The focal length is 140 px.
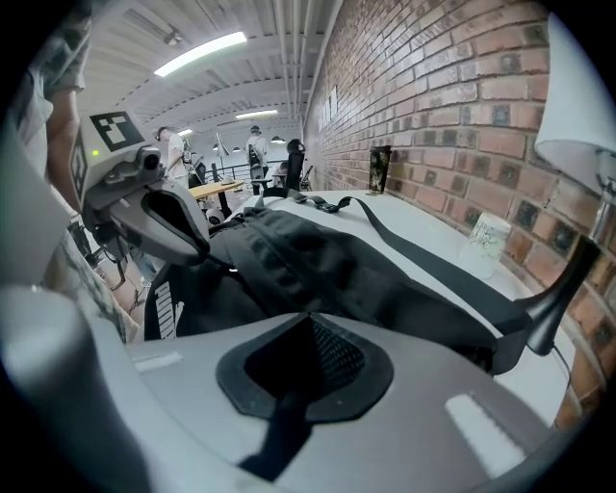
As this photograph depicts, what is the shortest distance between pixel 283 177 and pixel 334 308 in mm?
2193

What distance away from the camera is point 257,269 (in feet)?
0.417

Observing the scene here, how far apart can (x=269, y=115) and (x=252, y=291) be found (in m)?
4.995

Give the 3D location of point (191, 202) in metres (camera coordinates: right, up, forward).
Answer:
(-0.138, 0.046, 0.138)

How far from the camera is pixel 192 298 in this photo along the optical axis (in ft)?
0.335

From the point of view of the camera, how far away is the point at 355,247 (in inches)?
5.31

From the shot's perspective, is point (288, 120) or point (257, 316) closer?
point (257, 316)

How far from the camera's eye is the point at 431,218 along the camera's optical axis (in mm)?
343

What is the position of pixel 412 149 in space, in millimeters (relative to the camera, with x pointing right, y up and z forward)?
(355, 321, 389)

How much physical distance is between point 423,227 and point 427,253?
0.143 meters

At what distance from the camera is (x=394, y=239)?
236 mm

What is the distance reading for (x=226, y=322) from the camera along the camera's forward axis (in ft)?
0.340

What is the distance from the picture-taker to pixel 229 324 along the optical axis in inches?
4.03

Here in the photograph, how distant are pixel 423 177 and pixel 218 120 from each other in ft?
18.152

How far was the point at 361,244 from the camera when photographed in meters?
0.137

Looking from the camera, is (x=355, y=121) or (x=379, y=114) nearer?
(x=379, y=114)

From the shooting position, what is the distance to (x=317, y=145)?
2.418 m

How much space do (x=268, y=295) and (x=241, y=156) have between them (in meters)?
5.179

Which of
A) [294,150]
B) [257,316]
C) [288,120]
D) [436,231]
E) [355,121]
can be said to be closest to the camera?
[257,316]

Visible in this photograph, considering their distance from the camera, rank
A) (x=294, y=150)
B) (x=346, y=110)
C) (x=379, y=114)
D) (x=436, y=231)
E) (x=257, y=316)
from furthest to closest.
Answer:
1. (x=294, y=150)
2. (x=346, y=110)
3. (x=379, y=114)
4. (x=436, y=231)
5. (x=257, y=316)

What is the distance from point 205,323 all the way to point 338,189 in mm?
1479

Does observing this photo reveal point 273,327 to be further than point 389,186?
No

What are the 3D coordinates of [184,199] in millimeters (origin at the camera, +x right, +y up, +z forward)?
(-143, 49, 131)
